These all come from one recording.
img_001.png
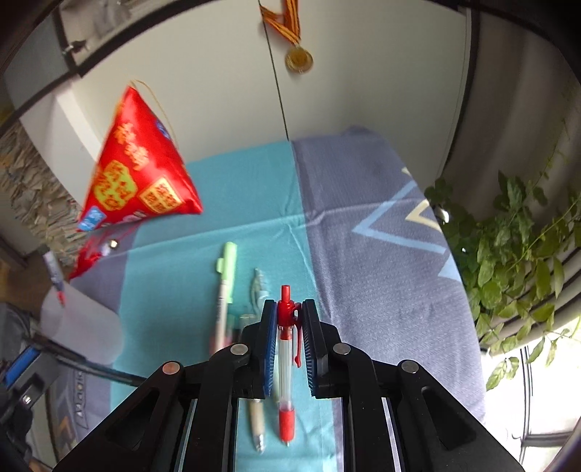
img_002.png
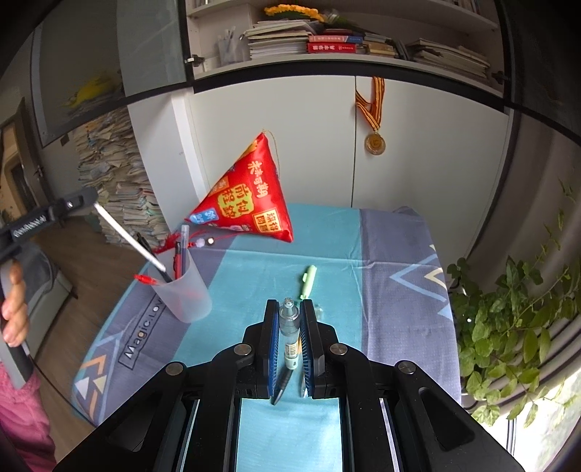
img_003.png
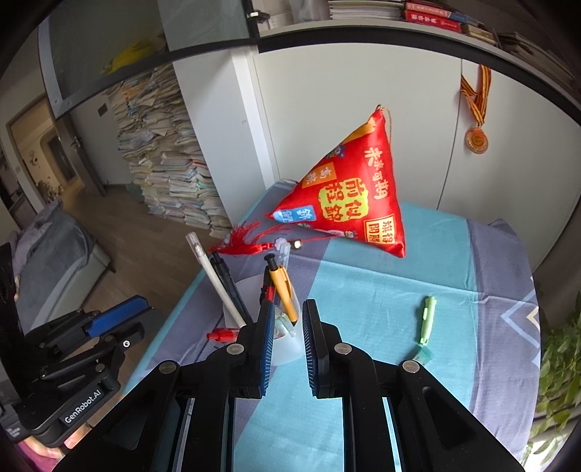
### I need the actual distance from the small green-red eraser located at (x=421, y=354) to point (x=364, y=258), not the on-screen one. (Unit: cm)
16.4 cm

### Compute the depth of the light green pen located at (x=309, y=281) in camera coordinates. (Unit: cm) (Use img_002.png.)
34.5 cm

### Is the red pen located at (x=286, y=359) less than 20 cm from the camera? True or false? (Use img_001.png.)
True

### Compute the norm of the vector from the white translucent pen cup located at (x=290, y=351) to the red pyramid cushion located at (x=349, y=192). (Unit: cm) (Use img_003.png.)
19.9 cm

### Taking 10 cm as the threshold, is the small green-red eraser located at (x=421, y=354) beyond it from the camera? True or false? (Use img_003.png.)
True

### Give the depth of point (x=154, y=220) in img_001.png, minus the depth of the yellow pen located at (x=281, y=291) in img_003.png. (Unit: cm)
9.9 cm

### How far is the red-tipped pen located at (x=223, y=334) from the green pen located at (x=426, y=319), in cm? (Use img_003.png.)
23.6 cm

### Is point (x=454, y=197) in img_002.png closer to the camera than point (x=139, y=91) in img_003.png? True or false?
True

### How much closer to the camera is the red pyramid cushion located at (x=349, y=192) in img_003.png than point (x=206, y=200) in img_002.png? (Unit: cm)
12.5 cm

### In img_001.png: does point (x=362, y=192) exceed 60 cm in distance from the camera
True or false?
False

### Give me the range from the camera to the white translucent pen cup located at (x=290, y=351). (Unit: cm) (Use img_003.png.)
21.2 cm

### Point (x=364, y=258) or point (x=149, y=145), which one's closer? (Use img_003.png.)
Point (x=364, y=258)

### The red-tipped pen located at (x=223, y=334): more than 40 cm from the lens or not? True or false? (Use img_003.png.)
False

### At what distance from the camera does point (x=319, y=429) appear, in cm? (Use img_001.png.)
13.6 cm

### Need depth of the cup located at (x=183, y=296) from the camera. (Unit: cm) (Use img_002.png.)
27.3 cm

